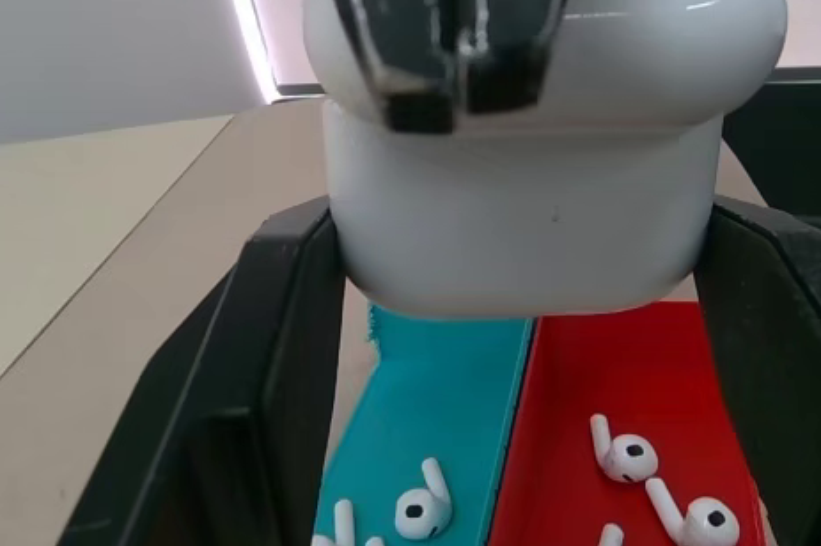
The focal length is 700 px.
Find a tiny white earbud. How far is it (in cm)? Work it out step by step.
Location: (426, 506)
Edges: (399, 499), (449, 499)
Apparent size = 449 − 399 = 50 px
Real size ≈ 1.6 cm
Distance from the camera = focal length × real size / apparent size = 700 × 1.6 / 50 = 22.4 cm
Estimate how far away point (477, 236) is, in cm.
8.8
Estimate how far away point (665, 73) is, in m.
0.070
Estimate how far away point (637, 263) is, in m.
0.088
